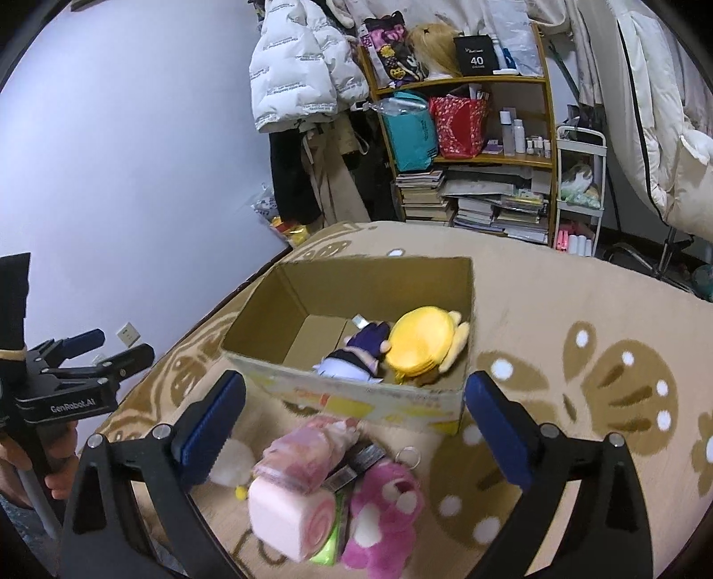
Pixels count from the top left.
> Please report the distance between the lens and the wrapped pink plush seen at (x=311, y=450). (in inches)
It's 7.1 inches away.
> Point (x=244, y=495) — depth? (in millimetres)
Roughly 231 millimetres from the viewpoint.
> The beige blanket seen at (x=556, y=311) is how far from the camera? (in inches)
12.0 inches or so.
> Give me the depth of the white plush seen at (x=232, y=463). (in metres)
The white plush seen at (x=232, y=463) sits about 0.266 metres away.
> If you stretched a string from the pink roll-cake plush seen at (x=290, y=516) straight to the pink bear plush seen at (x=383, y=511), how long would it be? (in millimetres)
It's about 77 millimetres.
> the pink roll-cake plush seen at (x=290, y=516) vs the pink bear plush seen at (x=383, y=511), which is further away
That's the pink bear plush.
